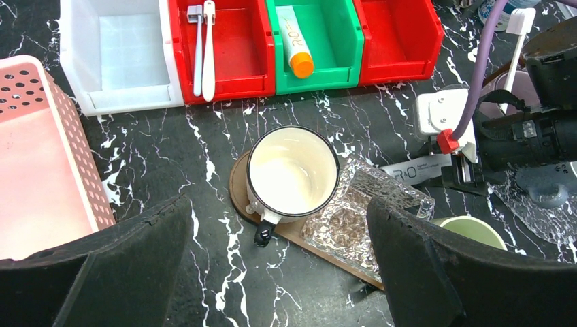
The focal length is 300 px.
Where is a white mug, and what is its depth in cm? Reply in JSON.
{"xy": [293, 168], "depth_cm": 28.2}
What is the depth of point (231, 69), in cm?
42.8
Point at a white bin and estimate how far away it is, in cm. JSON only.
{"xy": [117, 54], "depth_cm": 41.2}
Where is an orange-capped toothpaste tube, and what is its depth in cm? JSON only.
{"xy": [297, 52], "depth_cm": 37.3}
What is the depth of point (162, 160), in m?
0.383
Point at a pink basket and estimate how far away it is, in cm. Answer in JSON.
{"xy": [54, 207], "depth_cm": 35.0}
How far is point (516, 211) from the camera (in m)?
0.429
